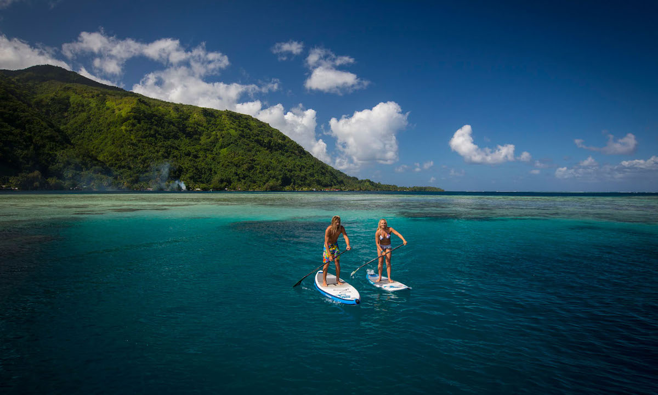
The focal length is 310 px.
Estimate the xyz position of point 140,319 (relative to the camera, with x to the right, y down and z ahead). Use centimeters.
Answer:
(-652, 419, 1054)

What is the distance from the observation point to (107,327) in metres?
9.87

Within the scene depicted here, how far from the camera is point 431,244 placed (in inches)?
1017

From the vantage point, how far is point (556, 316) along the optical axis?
1089 centimetres

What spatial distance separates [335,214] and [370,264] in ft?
112

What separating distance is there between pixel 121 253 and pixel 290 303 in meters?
15.4

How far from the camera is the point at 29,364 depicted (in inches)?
304

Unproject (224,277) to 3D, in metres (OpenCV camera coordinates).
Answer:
(-5.36, 4.09, 15.67)

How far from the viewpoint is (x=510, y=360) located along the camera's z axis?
26.6ft

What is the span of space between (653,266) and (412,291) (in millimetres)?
16102

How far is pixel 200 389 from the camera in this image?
22.8 feet

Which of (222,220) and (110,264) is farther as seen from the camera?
(222,220)

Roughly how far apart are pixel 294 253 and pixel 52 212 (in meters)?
49.4

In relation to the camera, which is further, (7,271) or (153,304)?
(7,271)

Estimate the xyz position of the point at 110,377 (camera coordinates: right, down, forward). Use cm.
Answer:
(-525, 431, 733)

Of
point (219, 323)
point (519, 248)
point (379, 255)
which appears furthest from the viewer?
point (519, 248)

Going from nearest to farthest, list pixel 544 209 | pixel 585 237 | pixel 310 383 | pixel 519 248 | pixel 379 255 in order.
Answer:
pixel 310 383 < pixel 379 255 < pixel 519 248 < pixel 585 237 < pixel 544 209

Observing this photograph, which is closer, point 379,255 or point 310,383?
point 310,383

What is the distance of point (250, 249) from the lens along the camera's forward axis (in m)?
22.8

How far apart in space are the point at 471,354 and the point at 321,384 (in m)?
4.33

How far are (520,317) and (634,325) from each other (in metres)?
3.46

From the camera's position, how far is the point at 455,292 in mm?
13508

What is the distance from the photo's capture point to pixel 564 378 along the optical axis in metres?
7.37
